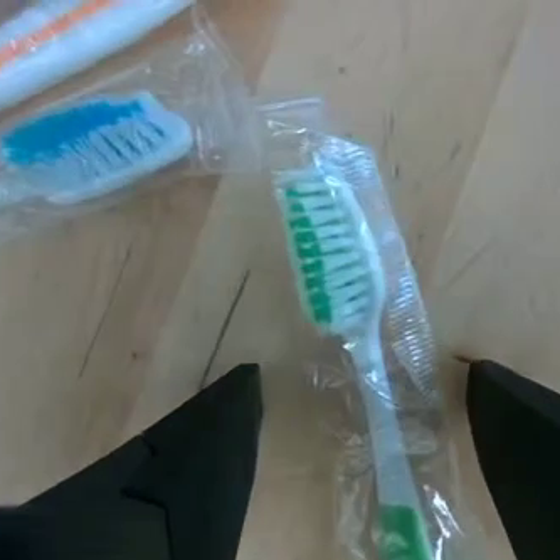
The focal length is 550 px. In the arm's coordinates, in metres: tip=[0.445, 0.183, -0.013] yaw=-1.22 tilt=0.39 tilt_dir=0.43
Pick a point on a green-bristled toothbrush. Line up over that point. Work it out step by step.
Green-bristled toothbrush: at (377, 399)
Spot straight below the gripper: (374, 390)
Gap right in the picture ≈ 0.000 m
Gap up in the picture ≈ 0.000 m
Picture right, in the arm's axes = (cos(yaw), sin(yaw)) = (cos(-1.22), sin(-1.22)) = (0.344, -0.939)
Picture up, in the arm's axes = (-sin(yaw), cos(yaw)) = (0.939, 0.344)
Move = gap right * picture right + gap up * picture up = 0.000 * (0.344, -0.939) + 0.000 * (0.939, 0.344) = (0.000, 0.000) m
Target = tip + move = (0.445, 0.183) + (0.000, 0.000) = (0.445, 0.183) m
Length of the move = sqrt(0.000^2 + 0.000^2) = 0.000 m
Lined up to begin with (within 0.02 m)? 0.000 < 0.02, so yes
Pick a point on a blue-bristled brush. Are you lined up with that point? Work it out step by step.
Blue-bristled brush: at (7, 160)
Spot straight below the gripper: (374, 390)
Gap right in the picture ≈ -0.063 m
Gap up in the picture ≈ 0.041 m
Picture right, in the arm's axes = (cos(yaw), sin(yaw)) = (cos(-1.22), sin(-1.22)) = (0.344, -0.939)
Picture up, in the arm's axes = (-sin(yaw), cos(yaw)) = (0.939, 0.344)
Move = gap right * picture right + gap up * picture up = -0.063 * (0.344, -0.939) + 0.041 * (0.939, 0.344) = (0.017, 0.073) m
Target = tip + move = (0.445, 0.183) + (0.017, 0.073) = (0.462, 0.256) m
Length of the move = sqrt(0.017^2 + 0.073^2) = 0.075 m
Lined up (within 0.02 m)? 0.075 >= 0.02, so no
